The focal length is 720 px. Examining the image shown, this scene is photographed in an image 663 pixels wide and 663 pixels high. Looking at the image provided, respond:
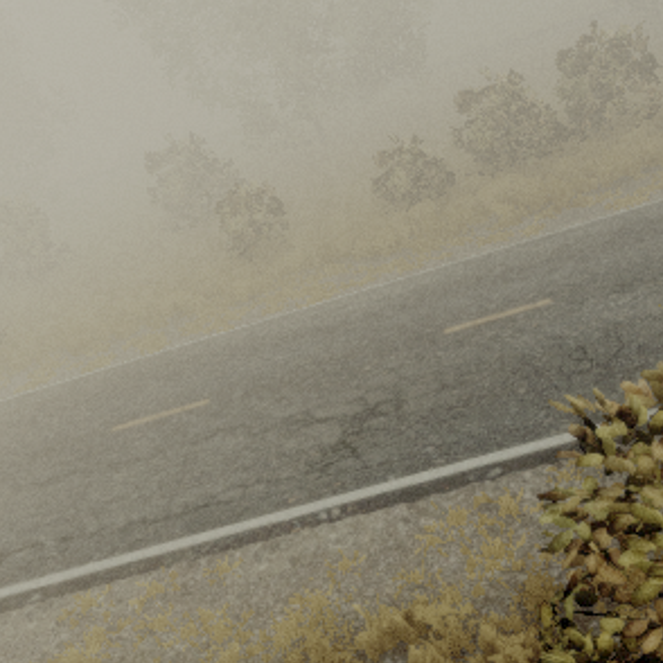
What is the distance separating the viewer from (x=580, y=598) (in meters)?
3.88

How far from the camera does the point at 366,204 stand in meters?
22.3

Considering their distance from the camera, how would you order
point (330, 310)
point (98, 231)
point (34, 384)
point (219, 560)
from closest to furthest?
1. point (219, 560)
2. point (330, 310)
3. point (34, 384)
4. point (98, 231)

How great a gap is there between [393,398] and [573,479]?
10.1 feet

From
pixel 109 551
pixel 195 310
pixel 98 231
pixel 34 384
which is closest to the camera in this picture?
pixel 109 551

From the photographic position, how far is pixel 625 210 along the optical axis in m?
14.8

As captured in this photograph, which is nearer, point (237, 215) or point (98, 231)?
point (237, 215)

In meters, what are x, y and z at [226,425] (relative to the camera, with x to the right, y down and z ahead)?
(-1.63, 1.47, 11.11)

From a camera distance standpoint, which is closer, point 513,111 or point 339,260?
point 339,260

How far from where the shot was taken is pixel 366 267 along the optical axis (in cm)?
1706

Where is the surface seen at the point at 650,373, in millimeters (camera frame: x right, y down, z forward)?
(1734, 235, 3936)

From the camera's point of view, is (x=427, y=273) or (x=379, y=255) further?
(x=379, y=255)

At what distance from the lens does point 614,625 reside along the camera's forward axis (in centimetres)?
401

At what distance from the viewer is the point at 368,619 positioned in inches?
263

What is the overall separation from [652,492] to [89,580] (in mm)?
7246

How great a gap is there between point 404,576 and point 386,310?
6.87 m

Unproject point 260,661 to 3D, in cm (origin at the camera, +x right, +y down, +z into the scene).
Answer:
(-69, 321, 683)

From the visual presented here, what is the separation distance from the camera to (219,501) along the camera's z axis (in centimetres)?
930

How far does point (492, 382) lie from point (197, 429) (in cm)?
461

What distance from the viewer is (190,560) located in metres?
8.58

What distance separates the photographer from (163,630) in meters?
7.65

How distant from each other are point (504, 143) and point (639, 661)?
1857cm
